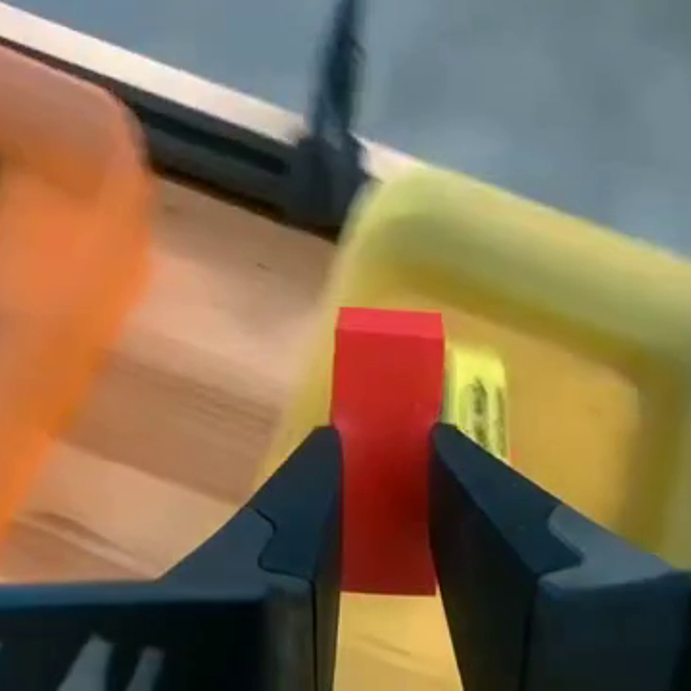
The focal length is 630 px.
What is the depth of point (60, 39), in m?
0.228
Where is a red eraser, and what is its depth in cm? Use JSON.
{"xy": [388, 342], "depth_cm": 10.2}
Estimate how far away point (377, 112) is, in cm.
118.2
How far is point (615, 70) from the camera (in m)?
1.266
